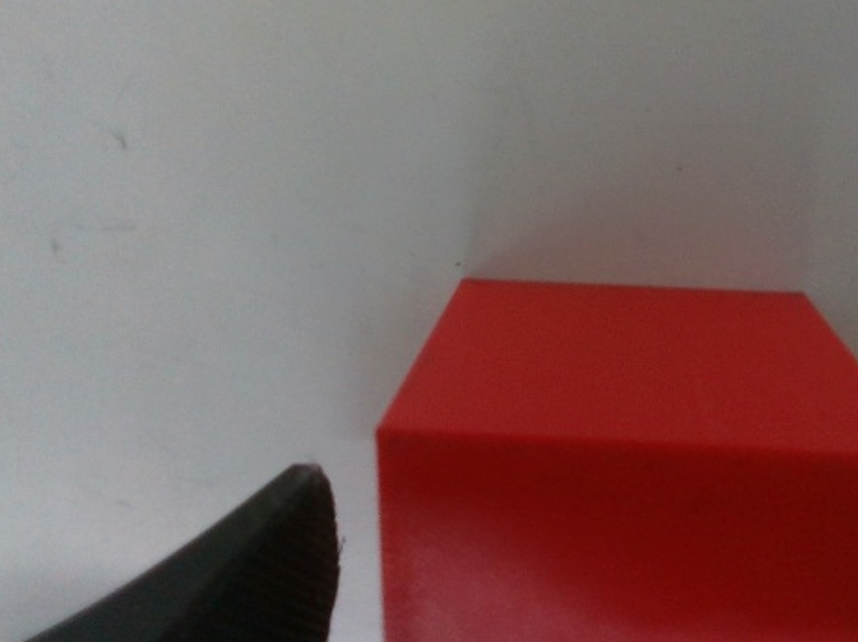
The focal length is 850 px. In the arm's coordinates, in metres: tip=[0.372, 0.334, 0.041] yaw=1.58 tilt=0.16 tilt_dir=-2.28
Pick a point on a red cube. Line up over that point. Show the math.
Red cube: pixel (652, 461)
Spot straight below the gripper: (590, 528)
Offset right in the image ≈ 0.008 m
Offset up in the image ≈ 0.022 m
Image right, in the arm's axes = (cos(yaw), sin(yaw)) = (cos(1.58), sin(1.58)) = (-0.009, 1.000)
Image up, in the arm's axes = (-sin(yaw), cos(yaw)) = (-1.000, -0.009)
Move = offset right × image right + offset up × image up = 0.008 × (-0.009, 1.000) + 0.022 × (-1.000, -0.009) = (-0.022, 0.008) m
Goal = tip + move = (0.372, 0.334) + (-0.022, 0.008) = (0.350, 0.342) m
Distance to move = √((-0.022)² + 0.008²) = 0.023 m
Lined up to begin with (within 0.02 m)? 0.023 ≥ 0.02, so no
